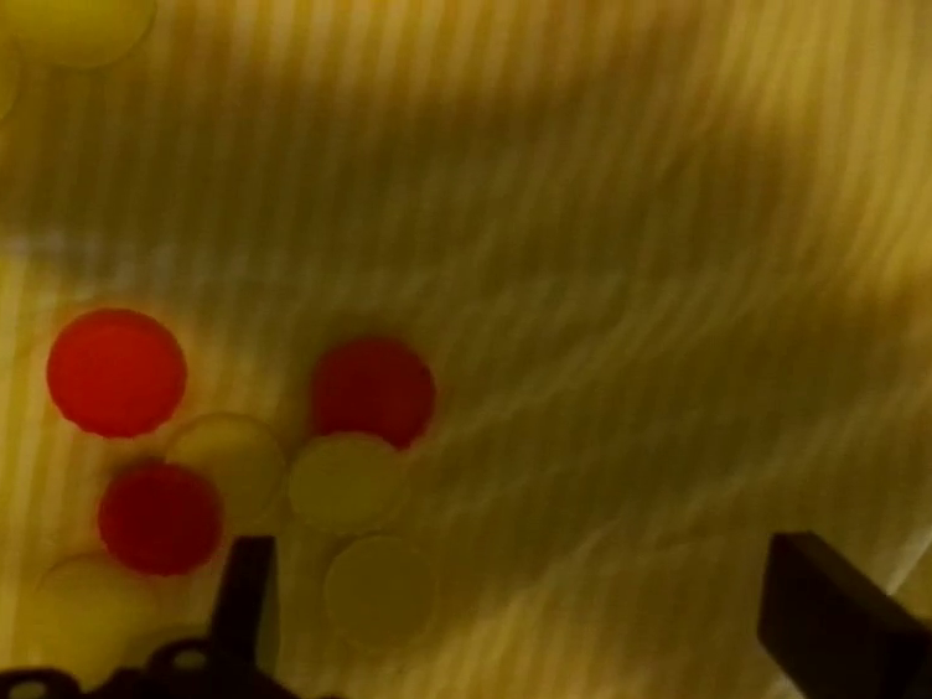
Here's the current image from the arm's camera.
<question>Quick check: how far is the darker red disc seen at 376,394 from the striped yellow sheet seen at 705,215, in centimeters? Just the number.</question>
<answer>9.1</answer>
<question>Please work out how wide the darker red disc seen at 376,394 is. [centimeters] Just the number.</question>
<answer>3.1</answer>
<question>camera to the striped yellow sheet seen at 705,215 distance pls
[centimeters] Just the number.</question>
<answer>22.2</answer>
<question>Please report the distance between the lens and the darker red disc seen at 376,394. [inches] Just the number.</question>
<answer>8.8</answer>
